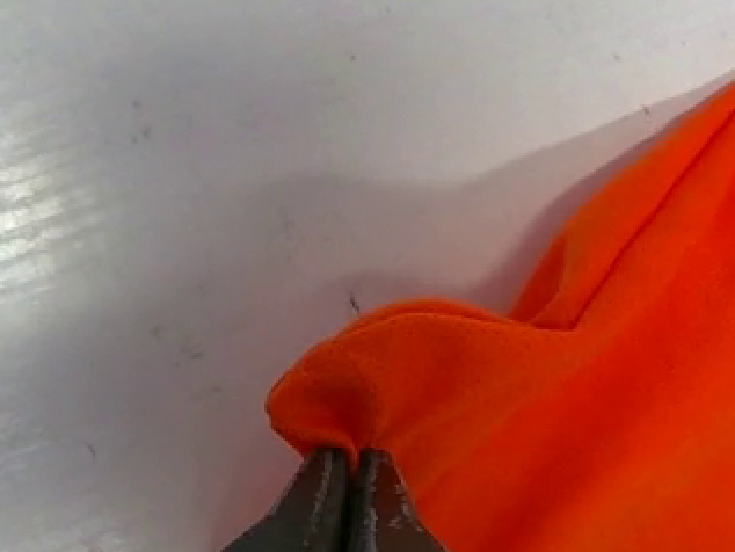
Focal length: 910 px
> How far away from the viewer does pixel (91, 267) sit in cm? Digits only.
18.4
> Find the depth of pixel (330, 12). Report lengths in cm. Digits only.
19.0
> Find the distance between pixel (258, 393) and the camera. Report lengths in cm. Digits only.
19.4
> How far is pixel (416, 168) from me, looking through this camera in cm? Digits only.
19.8
> Depth reading at pixel (49, 369) in cm? Digits only.
18.4
> Give me the depth of pixel (641, 476). Report lengths in cm. Digits only.
21.1
> Checking: how far is pixel (66, 430) from my camera right now in cm? Digits only.
18.5
